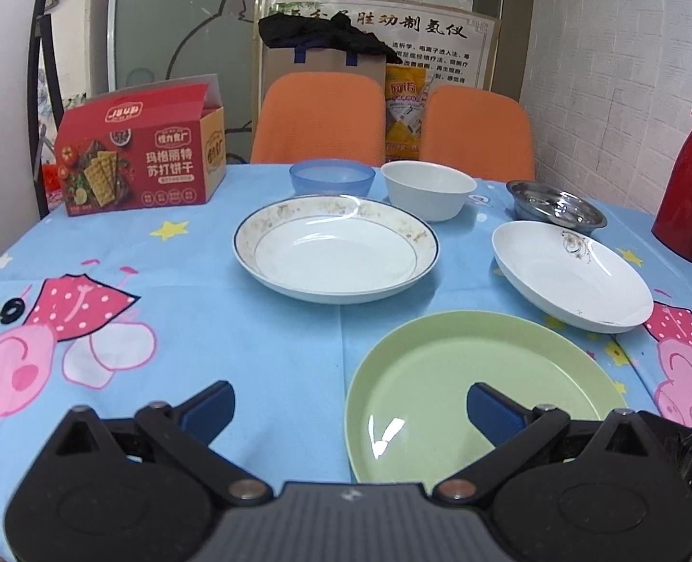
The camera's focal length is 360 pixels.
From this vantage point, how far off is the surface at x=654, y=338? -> 24.4 cm
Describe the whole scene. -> A table with a cartoon-patterned cloth holds several plates and bowls, along with a snack box at the back left. Two chairs stand behind the table, with a poster and a tiled wall in the background. A dark two-fingered gripper reaches in from the bottom of the view.
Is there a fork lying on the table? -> No, no fork is visible.
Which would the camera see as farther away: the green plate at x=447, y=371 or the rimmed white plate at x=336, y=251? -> the rimmed white plate
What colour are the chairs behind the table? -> The chairs are orange.
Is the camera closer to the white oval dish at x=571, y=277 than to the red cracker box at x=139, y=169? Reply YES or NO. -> YES
